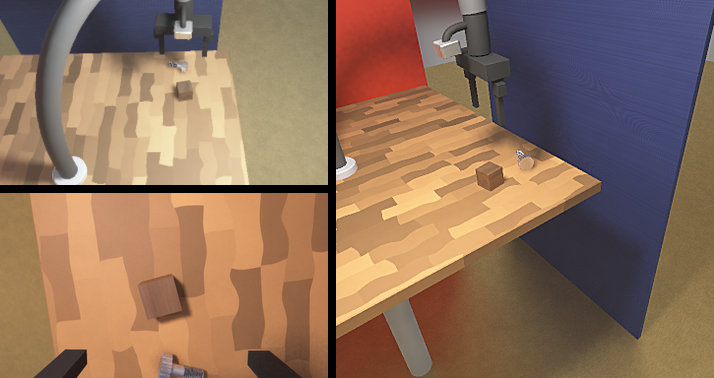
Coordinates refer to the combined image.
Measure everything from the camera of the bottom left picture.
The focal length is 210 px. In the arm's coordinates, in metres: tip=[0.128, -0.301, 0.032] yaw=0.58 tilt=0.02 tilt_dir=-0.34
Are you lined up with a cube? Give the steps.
Cube: at (159, 296)
Going straight down, the gripper lands at: (164, 311)
Error right in the picture ≈ -0.006 m
Error up in the picture ≈ 0.018 m
Picture right, in the arm's axes = (cos(yaw), sin(yaw)) = (cos(0.58), sin(0.58)) = (0.836, 0.548)
Picture up, in the arm's axes = (-sin(yaw), cos(yaw)) = (-0.548, 0.836)
Move = error right * picture right + error up * picture up = -0.006 * (0.836, 0.548) + 0.018 * (-0.548, 0.836) = (-0.015, 0.012) m
New position = tip + move = (0.128, -0.301) + (-0.015, 0.012) = (0.113, -0.289) m
Distance to move = sqrt((-0.015)^2 + 0.012^2) = 0.019 m
Lined up (within 0.02 m)? 0.019 < 0.02, so yes
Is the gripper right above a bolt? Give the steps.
Bolt: at (176, 369)
Going straight down, the gripper lands at: (164, 311)
Error right in the picture ≈ 0.018 m
Error up in the picture ≈ -0.084 m
Picture right, in the arm's axes = (cos(yaw), sin(yaw)) = (cos(0.58), sin(0.58)) = (0.836, 0.548)
Picture up, in the arm's axes = (-sin(yaw), cos(yaw)) = (-0.548, 0.836)
Move = error right * picture right + error up * picture up = 0.018 * (0.836, 0.548) + (-0.084) * (-0.548, 0.836) = (0.061, -0.060) m
New position = tip + move = (0.128, -0.301) + (0.061, -0.060) = (0.189, -0.361) m
Distance to move = sqrt(0.061^2 + (-0.060)^2) = 0.086 m
Lined up (within 0.02 m)? 0.086 >= 0.02, so no
